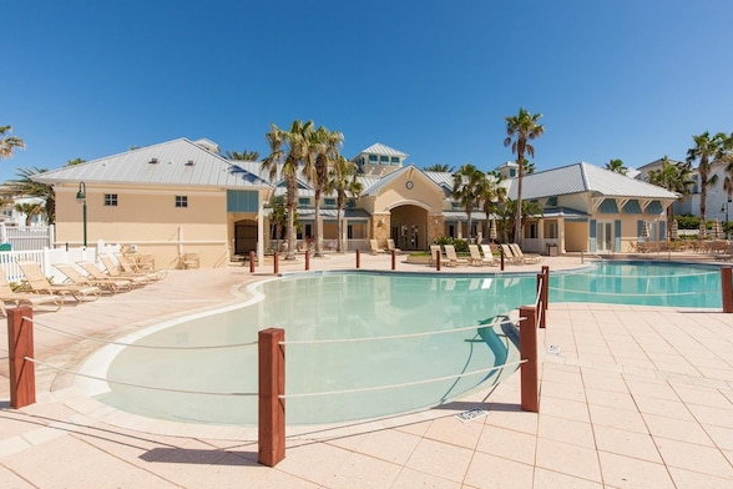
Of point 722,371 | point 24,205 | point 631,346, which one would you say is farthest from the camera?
point 24,205

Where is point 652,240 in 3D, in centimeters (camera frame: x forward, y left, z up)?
(3020, -2361, 38)

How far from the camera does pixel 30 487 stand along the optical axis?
108 inches

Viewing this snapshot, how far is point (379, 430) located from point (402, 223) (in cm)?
3294

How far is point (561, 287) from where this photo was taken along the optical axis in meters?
14.6

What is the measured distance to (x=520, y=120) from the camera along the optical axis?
26.9 metres

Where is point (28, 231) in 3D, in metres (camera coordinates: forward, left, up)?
(18.13, 16.17, 0.64)

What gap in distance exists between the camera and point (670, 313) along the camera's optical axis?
8280 mm

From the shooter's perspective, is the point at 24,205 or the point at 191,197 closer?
the point at 191,197

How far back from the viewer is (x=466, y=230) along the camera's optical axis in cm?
3396

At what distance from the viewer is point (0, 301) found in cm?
798

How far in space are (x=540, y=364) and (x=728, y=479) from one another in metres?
2.51

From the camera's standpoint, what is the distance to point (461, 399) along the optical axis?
420cm

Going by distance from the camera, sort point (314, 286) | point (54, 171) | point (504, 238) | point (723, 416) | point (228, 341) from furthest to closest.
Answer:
point (504, 238), point (54, 171), point (314, 286), point (228, 341), point (723, 416)

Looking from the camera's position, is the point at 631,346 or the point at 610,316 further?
the point at 610,316

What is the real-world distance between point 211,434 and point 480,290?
12169mm

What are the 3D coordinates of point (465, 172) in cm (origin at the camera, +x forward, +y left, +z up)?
(2970, -799, 579)

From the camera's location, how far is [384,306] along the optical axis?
38.4 feet

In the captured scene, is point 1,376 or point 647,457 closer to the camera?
point 647,457

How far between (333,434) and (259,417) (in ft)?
2.73

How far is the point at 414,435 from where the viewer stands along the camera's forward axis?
337 centimetres

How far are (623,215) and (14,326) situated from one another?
34.8 meters

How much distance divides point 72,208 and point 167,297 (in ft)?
35.6
